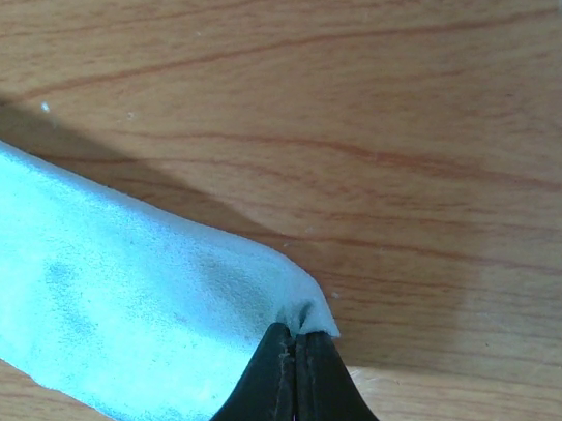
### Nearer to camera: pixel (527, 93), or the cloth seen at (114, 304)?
Pixel (527, 93).

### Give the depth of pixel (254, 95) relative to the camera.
~3.2 inches.

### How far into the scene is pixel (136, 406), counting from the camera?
~4.4 inches.

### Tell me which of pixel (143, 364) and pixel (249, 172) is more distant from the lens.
Pixel (143, 364).

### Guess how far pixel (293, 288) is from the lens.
~3.6 inches.

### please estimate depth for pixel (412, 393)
~3.8 inches.

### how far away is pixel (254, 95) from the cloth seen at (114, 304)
~2.5 inches.

